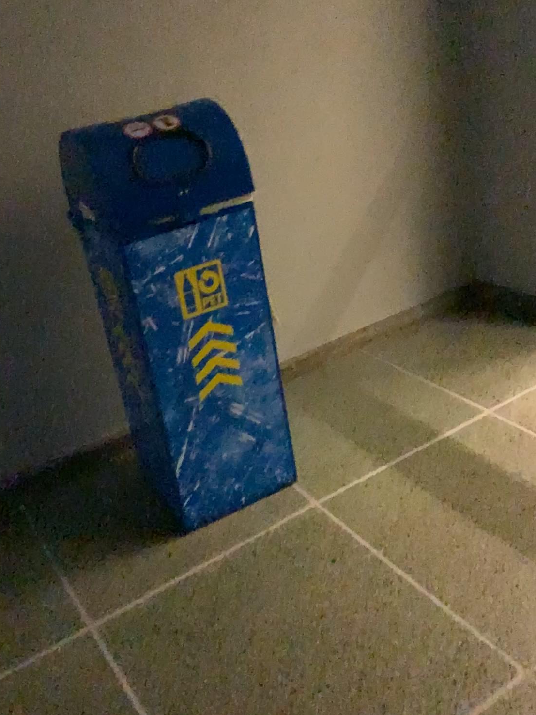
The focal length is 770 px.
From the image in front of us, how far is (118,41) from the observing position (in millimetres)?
2140

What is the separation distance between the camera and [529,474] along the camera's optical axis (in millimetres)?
2186

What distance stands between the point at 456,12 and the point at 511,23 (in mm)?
227

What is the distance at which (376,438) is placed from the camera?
2.46 meters

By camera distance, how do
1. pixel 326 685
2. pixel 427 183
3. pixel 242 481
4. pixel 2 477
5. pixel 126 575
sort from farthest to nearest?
pixel 427 183 > pixel 2 477 > pixel 242 481 > pixel 126 575 > pixel 326 685

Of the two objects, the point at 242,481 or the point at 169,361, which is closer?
the point at 169,361

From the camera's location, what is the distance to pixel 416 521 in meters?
2.08

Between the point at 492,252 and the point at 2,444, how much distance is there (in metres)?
1.99

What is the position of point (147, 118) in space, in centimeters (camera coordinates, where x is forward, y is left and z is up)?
(180, 28, 57)

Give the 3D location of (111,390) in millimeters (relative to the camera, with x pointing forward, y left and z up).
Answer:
(2533, 512, -108)

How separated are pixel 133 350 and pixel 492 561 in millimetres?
1010

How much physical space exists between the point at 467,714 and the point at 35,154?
1736mm

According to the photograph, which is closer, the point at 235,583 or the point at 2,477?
the point at 235,583

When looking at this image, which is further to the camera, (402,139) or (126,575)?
(402,139)

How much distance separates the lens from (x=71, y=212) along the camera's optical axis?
1.87 metres

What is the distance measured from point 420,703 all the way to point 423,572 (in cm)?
37

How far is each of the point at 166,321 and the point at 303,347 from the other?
1043 millimetres

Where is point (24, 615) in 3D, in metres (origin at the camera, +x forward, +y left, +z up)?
(1.96, 0.61, -0.64)

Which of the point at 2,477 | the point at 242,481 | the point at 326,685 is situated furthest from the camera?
the point at 2,477

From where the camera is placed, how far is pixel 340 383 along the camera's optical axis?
278 cm

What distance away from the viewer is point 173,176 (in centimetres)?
180

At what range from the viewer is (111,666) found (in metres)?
1.78

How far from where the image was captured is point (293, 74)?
2.47 meters
